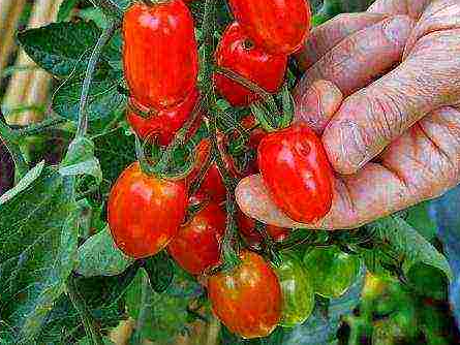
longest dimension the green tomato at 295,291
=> about 4 cm
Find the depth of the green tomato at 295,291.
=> about 77 cm
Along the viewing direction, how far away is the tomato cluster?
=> about 68 cm
